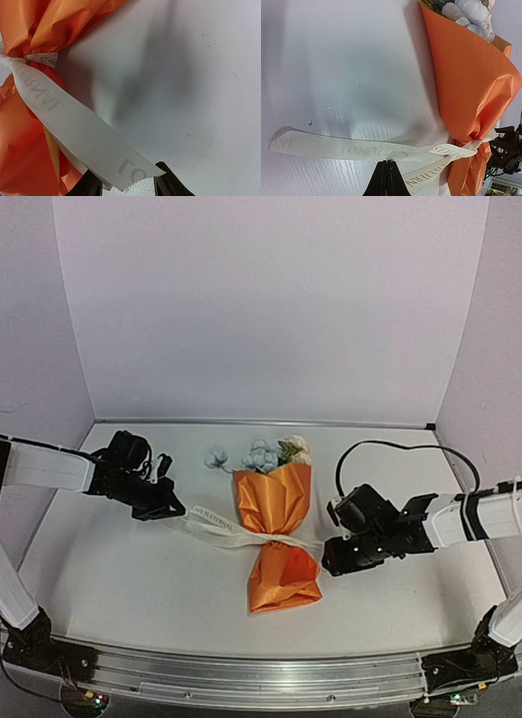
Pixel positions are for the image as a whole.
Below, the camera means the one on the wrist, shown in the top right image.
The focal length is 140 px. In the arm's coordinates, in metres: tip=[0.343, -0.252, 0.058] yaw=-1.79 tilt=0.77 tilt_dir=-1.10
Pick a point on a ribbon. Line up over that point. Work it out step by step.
Ribbon: at (342, 149)
Spot straight below the gripper: (357, 145)
Error right in the picture ≈ -0.017 m
Error up in the picture ≈ -0.002 m
Picture right, in the arm's axes = (cos(yaw), sin(yaw)) = (cos(-1.79), sin(-1.79)) = (-0.217, -0.976)
Picture up, in the arm's axes = (-sin(yaw), cos(yaw)) = (0.976, -0.217)
Move = error right * picture right + error up * picture up = -0.017 * (-0.217, -0.976) + (-0.002) * (0.976, -0.217) = (0.002, 0.017) m
Goal = tip + move = (0.343, -0.252) + (0.002, 0.017) = (0.345, -0.235) m
Length of the move = sqrt(0.002^2 + 0.017^2) = 0.017 m
Lined up already (within 0.02 m)? 0.017 < 0.02, so yes
